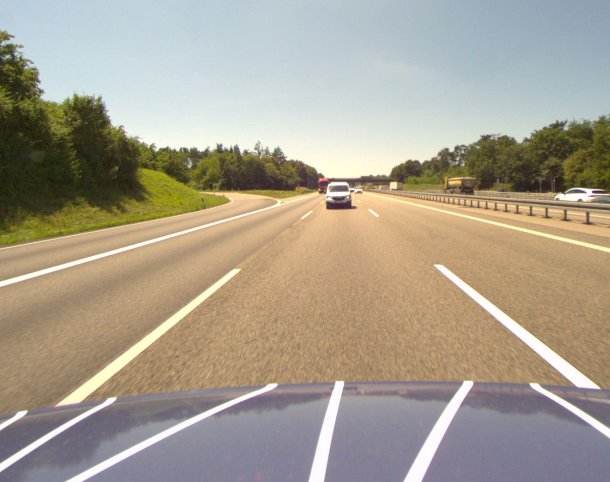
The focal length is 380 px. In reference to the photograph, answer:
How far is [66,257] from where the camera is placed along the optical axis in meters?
10.5

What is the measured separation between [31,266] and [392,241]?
29.3 feet

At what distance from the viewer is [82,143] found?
26218 millimetres

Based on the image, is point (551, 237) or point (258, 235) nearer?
point (551, 237)

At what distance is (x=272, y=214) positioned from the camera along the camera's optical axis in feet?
77.9

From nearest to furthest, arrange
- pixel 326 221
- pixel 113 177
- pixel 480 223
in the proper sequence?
1. pixel 480 223
2. pixel 326 221
3. pixel 113 177

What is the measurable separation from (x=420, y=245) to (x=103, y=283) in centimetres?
732

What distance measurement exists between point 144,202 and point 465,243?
25.2 meters

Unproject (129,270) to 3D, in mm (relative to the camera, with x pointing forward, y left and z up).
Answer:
(8453, 3581, -554)

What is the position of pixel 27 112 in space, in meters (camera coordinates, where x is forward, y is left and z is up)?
(19.43, 13.50, 6.40)

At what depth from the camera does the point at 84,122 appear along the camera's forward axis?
2475cm

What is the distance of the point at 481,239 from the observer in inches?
427

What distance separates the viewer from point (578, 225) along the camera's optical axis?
1347cm

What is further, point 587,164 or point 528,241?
point 587,164

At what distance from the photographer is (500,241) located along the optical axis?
10.4m

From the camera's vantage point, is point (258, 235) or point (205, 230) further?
point (205, 230)

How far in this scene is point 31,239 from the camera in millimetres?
13999

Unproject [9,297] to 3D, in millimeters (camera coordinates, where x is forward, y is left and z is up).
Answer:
(6763, 4672, -842)

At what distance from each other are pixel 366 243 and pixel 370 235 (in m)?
1.77

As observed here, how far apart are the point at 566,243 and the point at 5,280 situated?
1272cm

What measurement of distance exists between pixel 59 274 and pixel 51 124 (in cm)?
1703

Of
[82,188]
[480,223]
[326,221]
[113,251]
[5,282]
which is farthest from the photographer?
[82,188]

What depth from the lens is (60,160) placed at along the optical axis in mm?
23164
